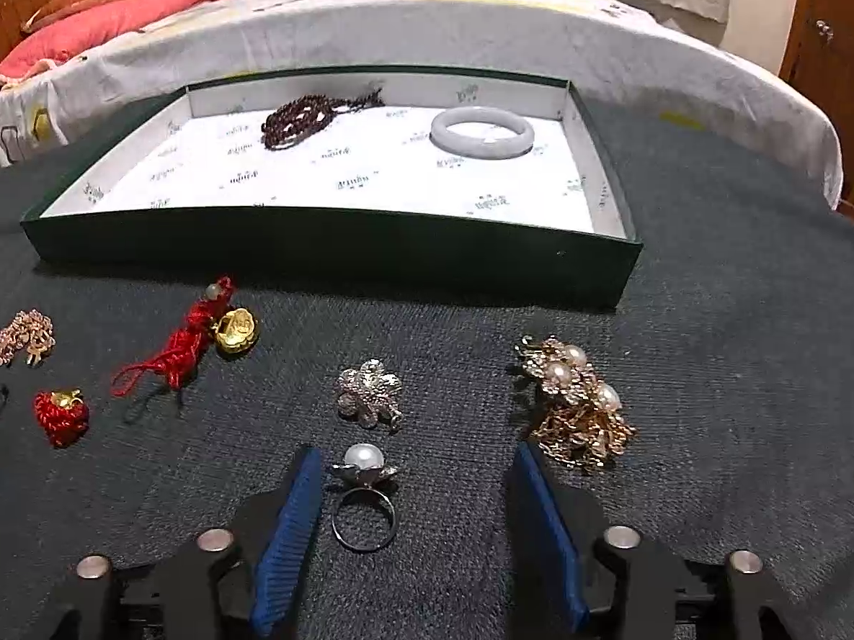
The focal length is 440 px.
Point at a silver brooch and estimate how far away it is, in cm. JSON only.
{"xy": [367, 392], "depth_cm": 13.4}
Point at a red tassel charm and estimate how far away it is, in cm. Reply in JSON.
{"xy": [62, 412], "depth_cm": 12.4}
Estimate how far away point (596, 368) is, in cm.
14.8
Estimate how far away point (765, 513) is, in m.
0.107
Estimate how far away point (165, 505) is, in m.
0.117
